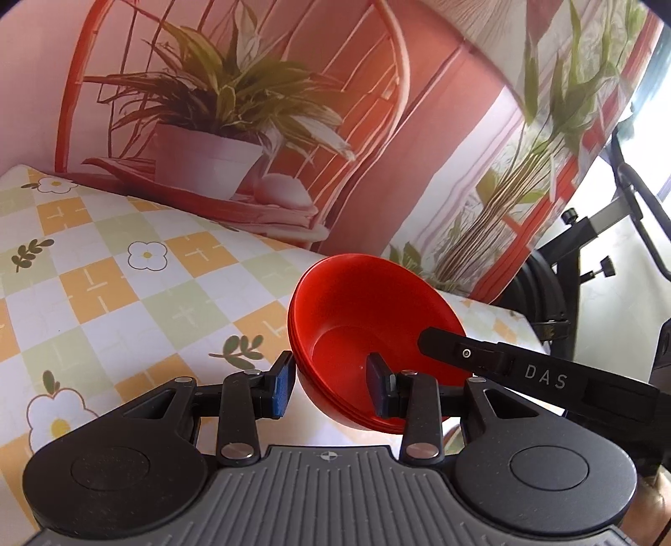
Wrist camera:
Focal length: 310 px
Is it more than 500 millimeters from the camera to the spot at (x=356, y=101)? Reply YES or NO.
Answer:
NO
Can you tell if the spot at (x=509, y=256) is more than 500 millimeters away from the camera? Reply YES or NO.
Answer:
YES
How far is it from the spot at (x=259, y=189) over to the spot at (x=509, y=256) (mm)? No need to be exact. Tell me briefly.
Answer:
Looks like 568 millimeters.
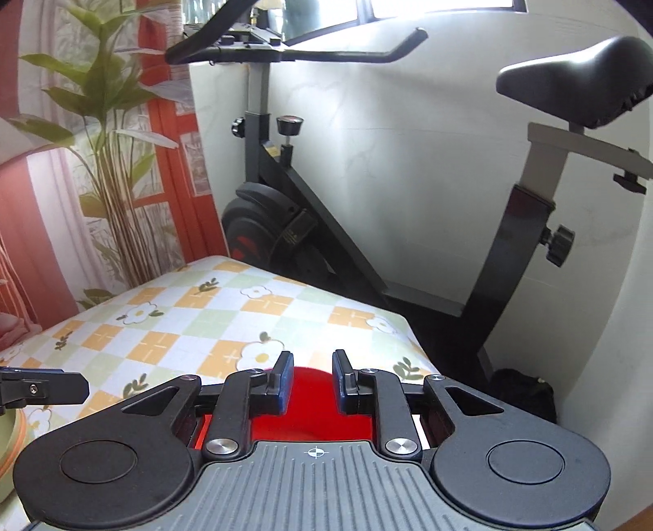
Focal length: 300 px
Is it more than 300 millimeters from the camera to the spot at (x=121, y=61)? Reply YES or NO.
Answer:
YES
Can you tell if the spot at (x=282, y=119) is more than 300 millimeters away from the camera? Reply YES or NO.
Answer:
YES
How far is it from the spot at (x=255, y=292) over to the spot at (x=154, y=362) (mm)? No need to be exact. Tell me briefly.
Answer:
Looks like 173 millimeters.
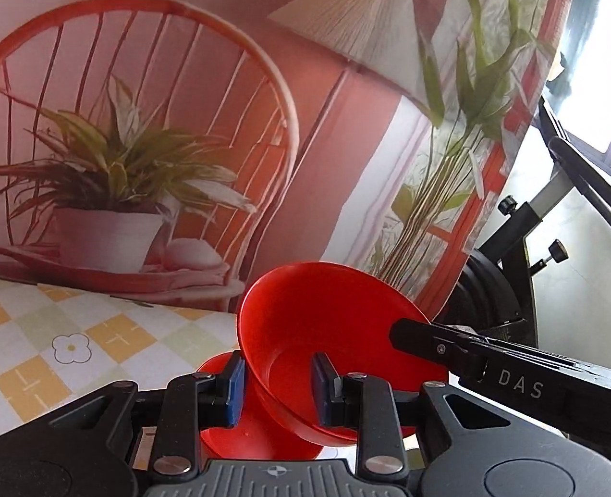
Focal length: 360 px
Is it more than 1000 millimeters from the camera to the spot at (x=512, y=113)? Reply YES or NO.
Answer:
NO
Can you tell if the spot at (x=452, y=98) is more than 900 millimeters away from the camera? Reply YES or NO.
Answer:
NO
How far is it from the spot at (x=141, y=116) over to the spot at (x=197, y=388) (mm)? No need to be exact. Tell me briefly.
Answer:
Looks like 329 millimeters.
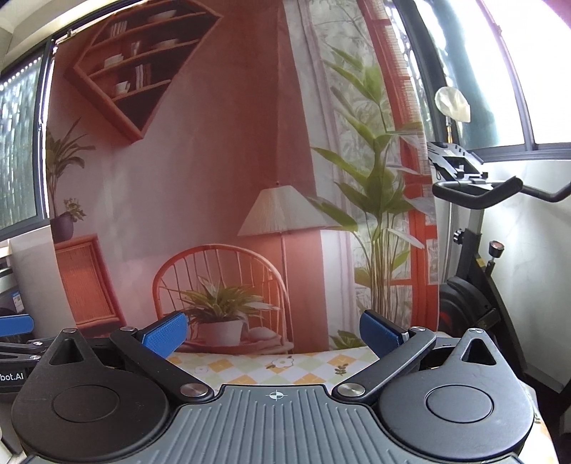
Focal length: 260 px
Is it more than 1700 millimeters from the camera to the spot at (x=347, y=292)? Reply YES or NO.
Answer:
NO
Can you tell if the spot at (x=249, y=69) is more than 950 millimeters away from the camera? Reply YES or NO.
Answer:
NO
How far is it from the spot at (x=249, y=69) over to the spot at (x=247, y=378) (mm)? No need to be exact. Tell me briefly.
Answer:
Looks like 837 millimeters.
